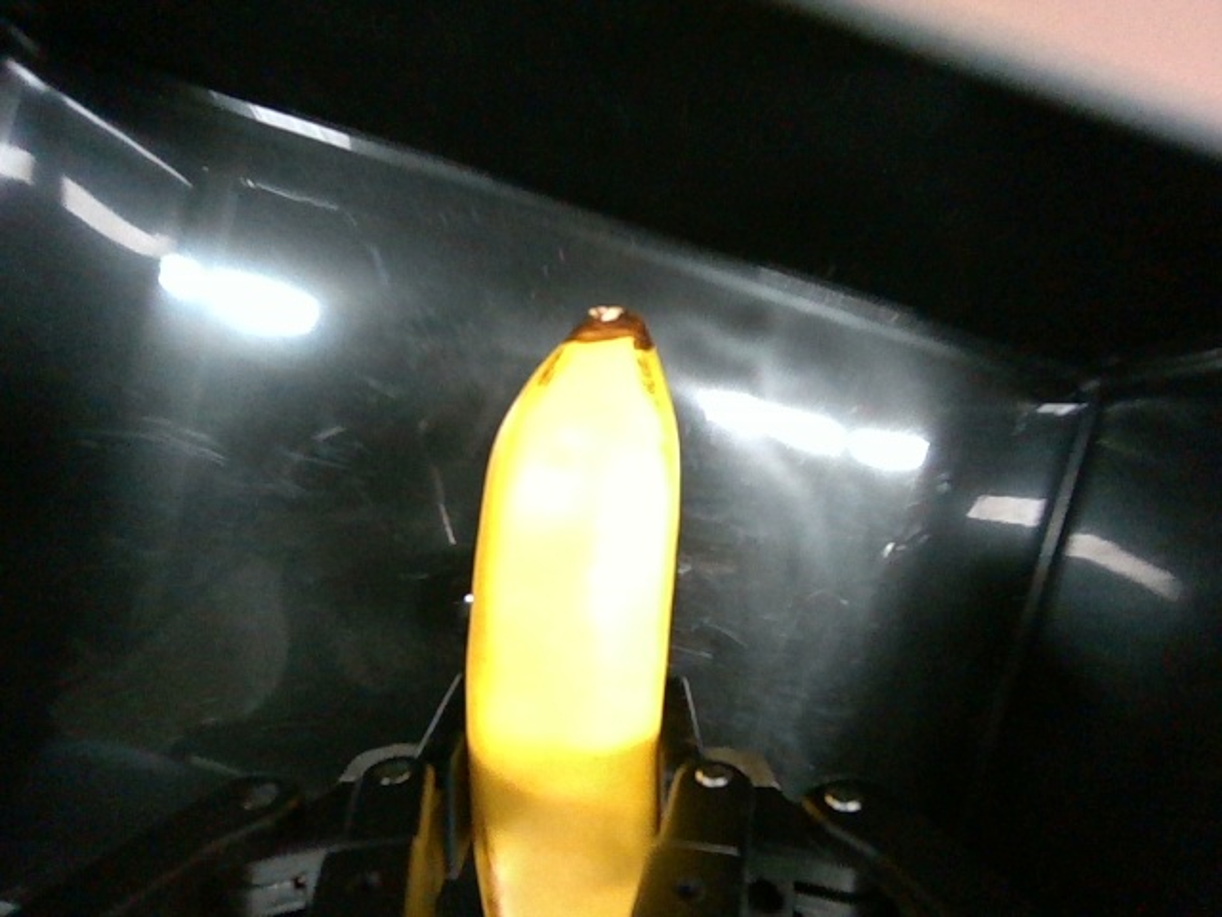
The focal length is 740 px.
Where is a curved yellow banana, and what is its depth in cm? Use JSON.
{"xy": [579, 524], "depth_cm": 12.3}
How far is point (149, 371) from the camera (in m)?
0.188
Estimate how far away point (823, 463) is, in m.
0.203
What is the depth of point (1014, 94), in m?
0.111
